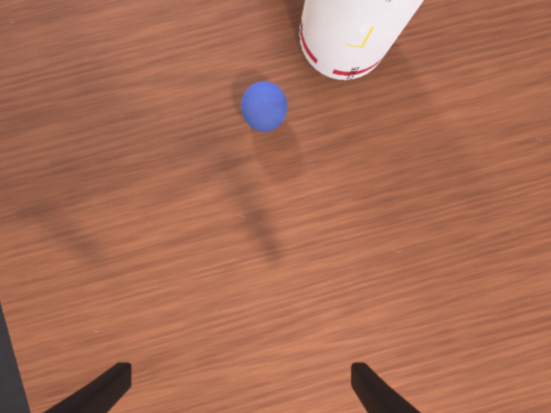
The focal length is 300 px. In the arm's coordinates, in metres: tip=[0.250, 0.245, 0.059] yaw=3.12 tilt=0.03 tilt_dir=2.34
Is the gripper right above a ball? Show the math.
Ball: at (264, 106)
Where the gripper would land: (248, 317)
Offset right in the image: about 0.013 m
Offset up in the image: about 0.161 m
Image right, in the arm's axes = (cos(yaw), sin(yaw)) = (cos(3.12), sin(3.12)) = (-1.000, 0.022)
Image up, in the arm's axes = (-sin(yaw), cos(yaw)) = (-0.022, -1.000)
Move = offset right * image right + offset up * image up = 0.013 * (-1.000, 0.022) + 0.161 * (-0.022, -1.000) = (-0.017, -0.161) m
New position = tip + move = (0.250, 0.245) + (-0.017, -0.161) = (0.233, 0.084) m
Length of the move = sqrt((-0.017)^2 + (-0.161)^2) = 0.162 m
Lined up (within 0.02 m)? 0.162 >= 0.02, so no
